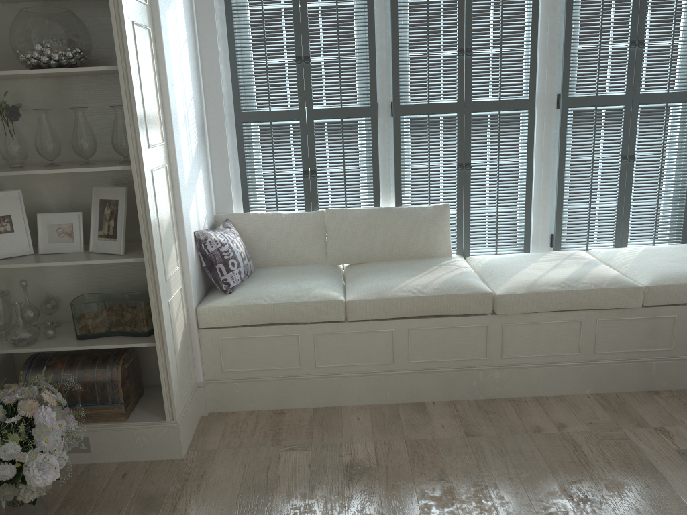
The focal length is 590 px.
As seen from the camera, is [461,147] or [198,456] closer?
[198,456]

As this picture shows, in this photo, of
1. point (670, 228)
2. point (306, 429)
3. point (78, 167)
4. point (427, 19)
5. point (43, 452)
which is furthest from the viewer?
point (670, 228)

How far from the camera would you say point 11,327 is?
3.04 metres

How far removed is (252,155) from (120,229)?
1157 millimetres

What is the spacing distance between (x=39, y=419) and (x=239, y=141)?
6.45 ft

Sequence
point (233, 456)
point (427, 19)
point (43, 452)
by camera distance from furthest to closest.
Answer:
point (427, 19) > point (233, 456) > point (43, 452)

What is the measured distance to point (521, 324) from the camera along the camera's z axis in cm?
316

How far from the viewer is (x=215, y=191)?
12.2 feet

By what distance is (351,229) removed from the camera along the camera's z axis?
3.65m

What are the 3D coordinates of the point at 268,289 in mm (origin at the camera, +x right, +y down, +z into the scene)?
(-407, 173, 3238)

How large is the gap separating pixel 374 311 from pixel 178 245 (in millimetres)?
1055

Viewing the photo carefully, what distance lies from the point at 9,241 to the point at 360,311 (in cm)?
171

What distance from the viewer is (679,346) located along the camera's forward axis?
3.22m

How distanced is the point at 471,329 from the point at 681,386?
4.02 ft

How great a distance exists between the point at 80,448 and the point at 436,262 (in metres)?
2.14

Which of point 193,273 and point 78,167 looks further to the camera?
point 193,273

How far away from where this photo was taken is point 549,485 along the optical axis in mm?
2531

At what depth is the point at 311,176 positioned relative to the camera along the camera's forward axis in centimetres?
368

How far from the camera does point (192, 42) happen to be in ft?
10.9

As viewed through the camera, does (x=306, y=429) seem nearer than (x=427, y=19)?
Yes

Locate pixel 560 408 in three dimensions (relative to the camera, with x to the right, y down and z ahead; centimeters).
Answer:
(114, 80, 314)

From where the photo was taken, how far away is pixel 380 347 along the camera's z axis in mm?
3187

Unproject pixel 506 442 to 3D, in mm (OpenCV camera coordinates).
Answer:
(779, 888, 2849)
